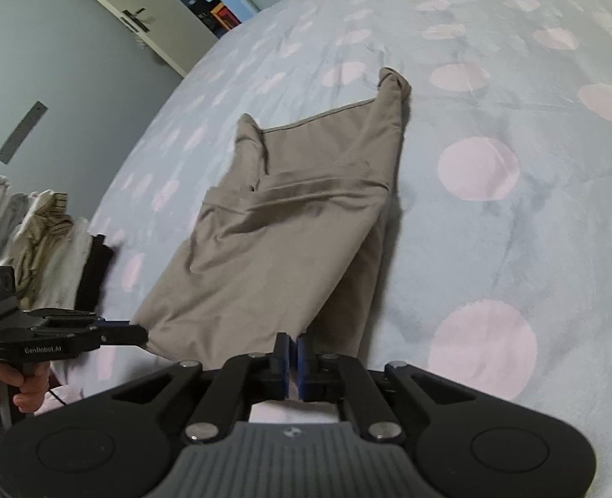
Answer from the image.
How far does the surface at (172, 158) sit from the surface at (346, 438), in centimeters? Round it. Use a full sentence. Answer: The distance of the surface at (346, 438) from the surface at (172, 158) is about 67 cm.
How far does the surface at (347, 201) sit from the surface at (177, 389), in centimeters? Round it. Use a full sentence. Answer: The distance of the surface at (177, 389) from the surface at (347, 201) is about 20 cm.
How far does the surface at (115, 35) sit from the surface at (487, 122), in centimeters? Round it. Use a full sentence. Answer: The distance of the surface at (487, 122) from the surface at (115, 35) is about 232 cm.
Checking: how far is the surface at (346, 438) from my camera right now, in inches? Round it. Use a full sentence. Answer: The z-distance from the camera to the surface at (346, 438) is 2 in.
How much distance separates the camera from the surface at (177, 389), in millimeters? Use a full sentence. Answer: From the lens, the surface at (177, 389) is about 71 mm away.
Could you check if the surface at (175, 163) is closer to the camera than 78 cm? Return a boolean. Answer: True
